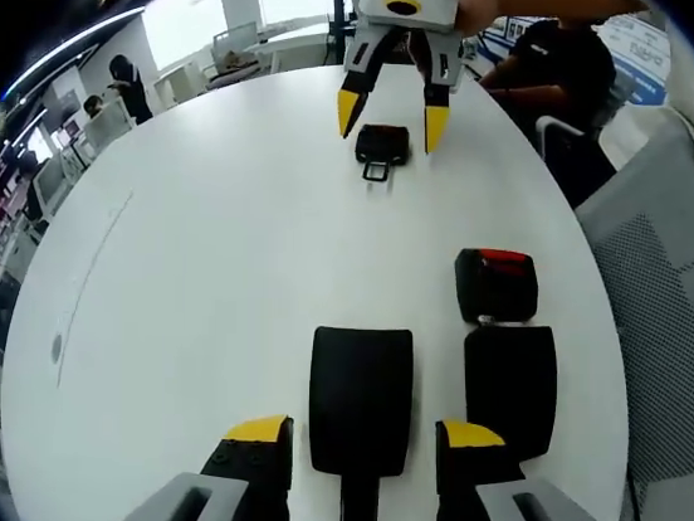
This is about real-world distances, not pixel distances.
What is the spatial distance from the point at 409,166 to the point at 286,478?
25.4 cm

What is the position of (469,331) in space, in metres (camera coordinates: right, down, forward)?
(0.077, 0.043, 0.151)

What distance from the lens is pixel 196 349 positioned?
157mm

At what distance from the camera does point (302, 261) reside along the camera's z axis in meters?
0.189

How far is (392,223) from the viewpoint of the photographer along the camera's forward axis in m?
0.202

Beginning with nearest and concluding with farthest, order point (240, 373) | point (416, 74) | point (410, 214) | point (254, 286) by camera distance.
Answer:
point (240, 373) → point (254, 286) → point (410, 214) → point (416, 74)

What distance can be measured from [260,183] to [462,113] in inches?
11.41

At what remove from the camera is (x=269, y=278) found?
0.183 metres

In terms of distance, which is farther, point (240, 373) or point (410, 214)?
point (410, 214)

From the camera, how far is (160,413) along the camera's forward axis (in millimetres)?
130

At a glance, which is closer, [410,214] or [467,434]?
[467,434]

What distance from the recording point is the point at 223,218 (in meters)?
0.223

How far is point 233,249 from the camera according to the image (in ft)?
0.660

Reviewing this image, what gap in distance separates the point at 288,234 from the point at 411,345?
5.03 inches

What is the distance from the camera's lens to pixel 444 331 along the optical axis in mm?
152

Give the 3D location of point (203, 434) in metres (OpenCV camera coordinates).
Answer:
(-0.094, 0.106, 0.124)

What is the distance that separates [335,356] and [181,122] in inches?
21.71

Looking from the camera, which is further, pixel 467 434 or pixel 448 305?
pixel 448 305

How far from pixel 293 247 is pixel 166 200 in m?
0.193

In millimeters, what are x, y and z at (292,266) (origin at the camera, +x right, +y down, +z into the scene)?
(-39, 4, 187)

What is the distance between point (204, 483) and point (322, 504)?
9.2cm

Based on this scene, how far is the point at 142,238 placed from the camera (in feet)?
0.743

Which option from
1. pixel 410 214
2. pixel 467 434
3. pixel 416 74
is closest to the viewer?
pixel 467 434
